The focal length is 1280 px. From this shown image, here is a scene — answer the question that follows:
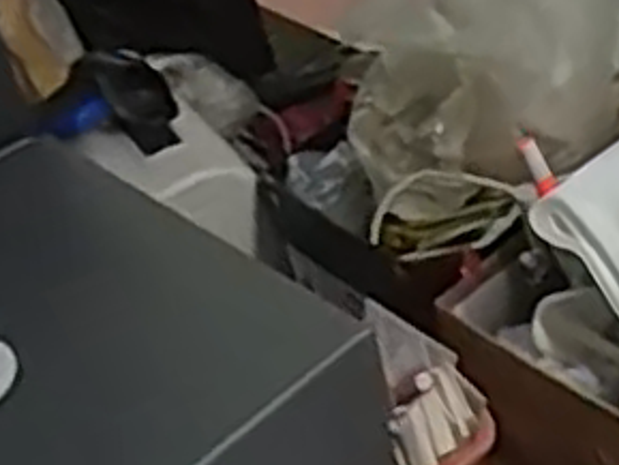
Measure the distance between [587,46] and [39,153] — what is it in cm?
46.6

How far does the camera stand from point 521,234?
0.879m

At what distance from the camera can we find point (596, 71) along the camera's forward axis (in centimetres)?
95.3

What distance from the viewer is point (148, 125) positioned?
1012 mm

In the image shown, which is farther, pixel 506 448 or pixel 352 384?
pixel 506 448

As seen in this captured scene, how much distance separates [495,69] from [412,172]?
0.440 feet

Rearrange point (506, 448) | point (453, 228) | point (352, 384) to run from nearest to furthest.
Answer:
point (352, 384)
point (506, 448)
point (453, 228)

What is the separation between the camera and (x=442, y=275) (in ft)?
2.849

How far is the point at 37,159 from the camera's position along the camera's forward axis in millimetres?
621

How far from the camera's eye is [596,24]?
94.3cm

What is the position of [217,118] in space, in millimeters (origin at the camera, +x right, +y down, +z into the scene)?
(-80, -103, 1191)

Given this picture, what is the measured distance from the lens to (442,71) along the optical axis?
2.945ft

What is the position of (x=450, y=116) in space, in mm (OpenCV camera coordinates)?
(99, -82, 906)

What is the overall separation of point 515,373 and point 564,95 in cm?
22.3

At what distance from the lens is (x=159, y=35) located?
4.415 feet

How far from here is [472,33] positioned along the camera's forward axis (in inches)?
33.53

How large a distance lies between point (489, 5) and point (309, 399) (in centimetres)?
44.3

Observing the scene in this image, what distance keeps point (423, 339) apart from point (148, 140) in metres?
0.284

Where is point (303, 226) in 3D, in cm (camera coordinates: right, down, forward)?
(-0.3, -0.6, 99.6)

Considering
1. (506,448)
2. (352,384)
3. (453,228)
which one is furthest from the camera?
(453,228)

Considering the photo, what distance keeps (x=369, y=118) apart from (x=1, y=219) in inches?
17.19

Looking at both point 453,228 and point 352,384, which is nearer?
point 352,384
